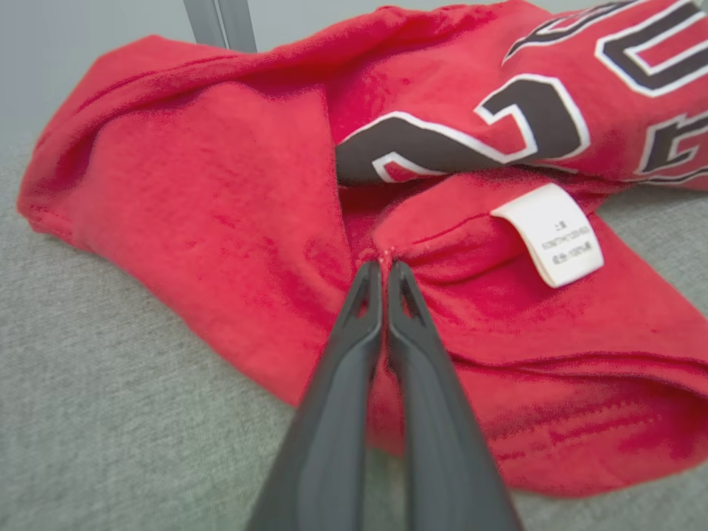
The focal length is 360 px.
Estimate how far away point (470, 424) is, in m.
0.061
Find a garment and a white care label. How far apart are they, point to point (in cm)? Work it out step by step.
Garment: pixel (463, 104), depth ≈ 12.0 cm
White care label: pixel (545, 214), depth ≈ 10.7 cm
Offset across the image ≈ 4.3 cm
Depth offset = 12.0 − 10.7 = 1.3 cm
Total distance = √(offset across the image² + depth offset²) = √(4.3² + 1.3²) = 4.5 cm
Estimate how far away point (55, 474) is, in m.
0.082
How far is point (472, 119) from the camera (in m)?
0.112
